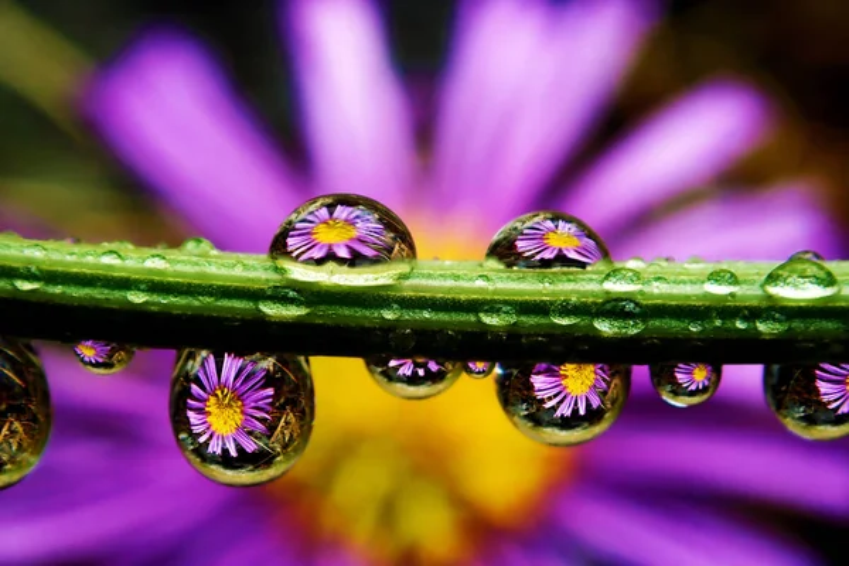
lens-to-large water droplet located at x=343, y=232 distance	1.3 inches.
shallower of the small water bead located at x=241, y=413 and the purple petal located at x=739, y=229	The small water bead.
